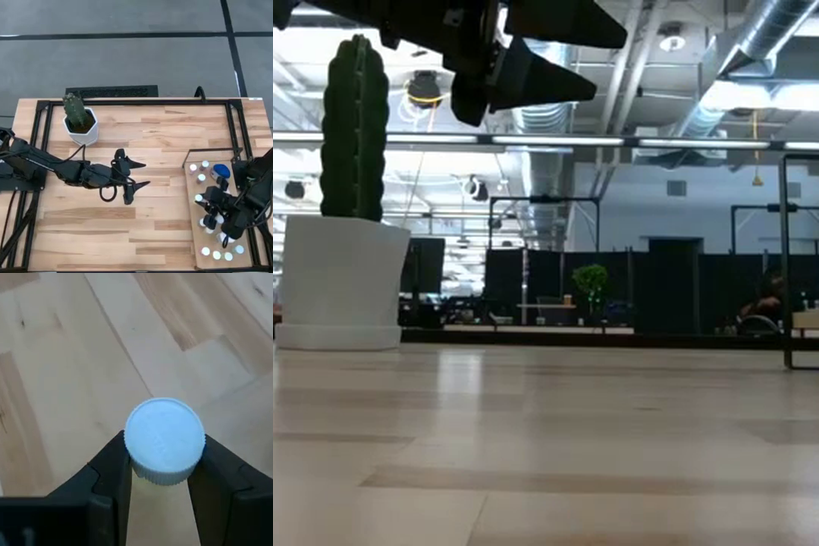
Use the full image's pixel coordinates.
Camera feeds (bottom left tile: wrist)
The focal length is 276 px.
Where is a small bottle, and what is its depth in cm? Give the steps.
Pixel: (163, 442)
Opposite edges: (165, 397), (165, 485)
Apparent size = 485 − 397 = 88 px
Physical size ≈ 2.8 cm
Depth = focal length × physical size / apparent size = 276 × 2.8 / 88 = 8.8 cm
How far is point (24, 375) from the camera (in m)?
0.24
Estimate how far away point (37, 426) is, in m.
0.22
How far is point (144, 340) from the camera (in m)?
0.25
